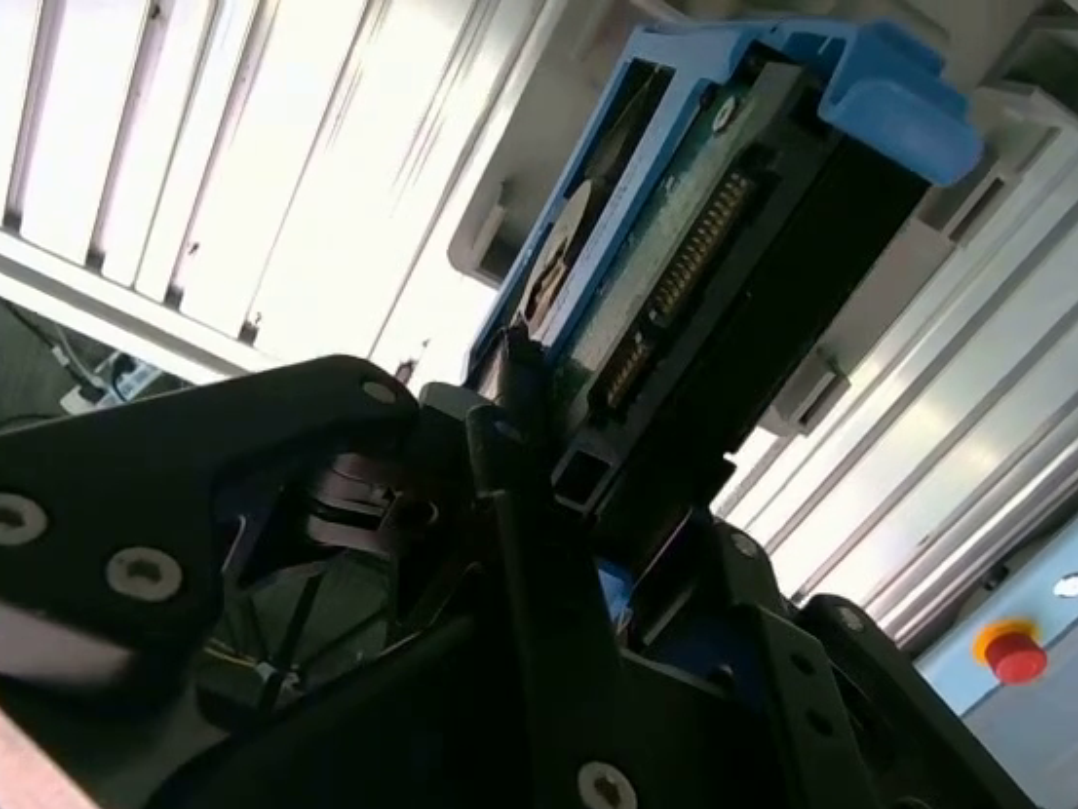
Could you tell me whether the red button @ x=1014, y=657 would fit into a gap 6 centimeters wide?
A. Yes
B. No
A.

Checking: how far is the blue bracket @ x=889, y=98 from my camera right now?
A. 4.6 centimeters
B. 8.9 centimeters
B.

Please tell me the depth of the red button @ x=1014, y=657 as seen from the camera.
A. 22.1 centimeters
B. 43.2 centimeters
B.

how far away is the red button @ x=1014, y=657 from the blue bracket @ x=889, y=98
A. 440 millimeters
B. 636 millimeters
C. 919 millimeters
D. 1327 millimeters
A.

